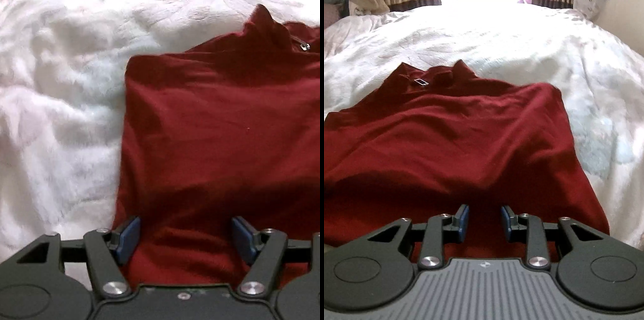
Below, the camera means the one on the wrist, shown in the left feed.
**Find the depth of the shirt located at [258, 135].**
Approximately 6.7 inches.

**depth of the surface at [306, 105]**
Approximately 7.0 inches.

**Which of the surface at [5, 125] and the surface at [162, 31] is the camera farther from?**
The surface at [162, 31].

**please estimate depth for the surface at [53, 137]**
Approximately 7.9 inches.

